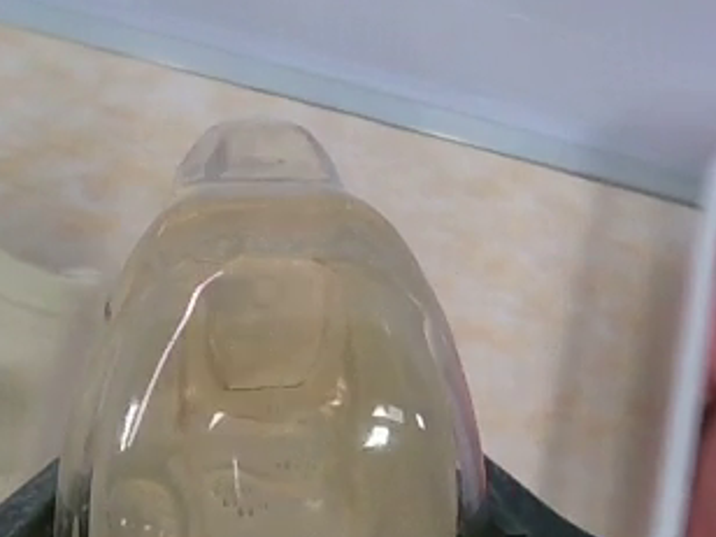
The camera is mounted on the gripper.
Any idea how far the surface at (91,503) is from the surface at (668,182)? (Unit: cm) Just the number.
61.4
Please tell me the depth of the surface at (668,182) as seen from the camera. (Unit: cm) Just the number.
66.3
Could you tell me how far apart the surface at (129,440) and the surface at (301,512) really are? (Unit: cm) Just the number.
2.4
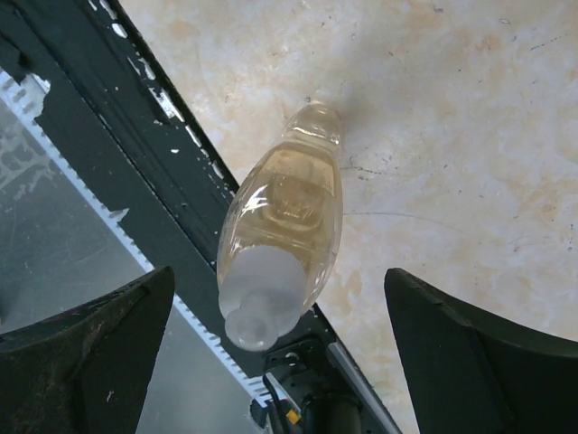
Any idea how far the surface at (554,117) is from the surface at (107,105)? (Unit: cm) Just the number.
33.7
Please tell me the depth of the surface at (52,204) as seen from the camera. (Unit: cm) Just the number.
33.3
Could you tell me how far apart the surface at (43,349) and the surface at (234,415) really are? (Unit: cm) Just the number.
42.6
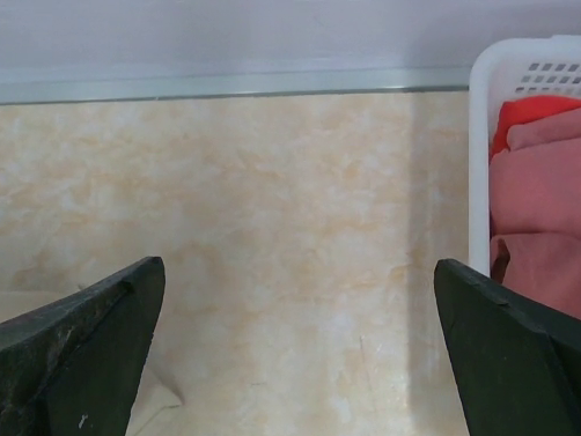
Any idea how far the surface at (554,45) is from the surface at (203,165)? (Unit: cm) Just the number.
31.7
Please tell me the depth of the surface at (424,115) as seen from the camera. (Unit: cm) Just the number.
43.5
Could you tell me how far apart the surface at (189,389) and the surface at (515,304) really are? (Unit: cm) Just the number.
35.5
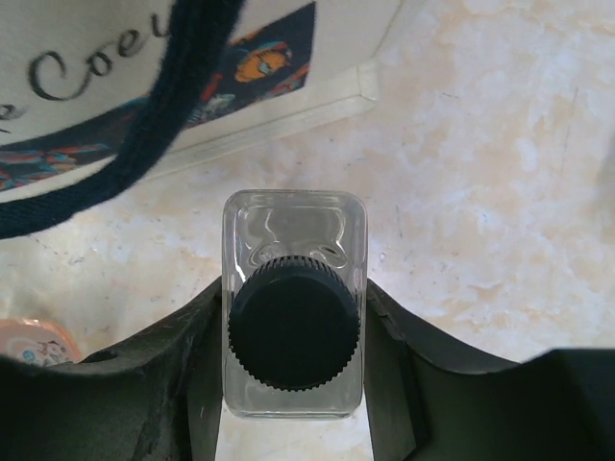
Any idea how far the surface at (423,421) is from the surface at (539,175)? (Unit: cm) Just the number.
26.9
Please tell me the depth of the surface at (423,421) as seen from the camera. (Unit: cm) Just the number.
7.4
Could you tell me how far apart the surface at (484,29) and the surface at (225,71) really are? (Unit: cm) Just the number.
22.7
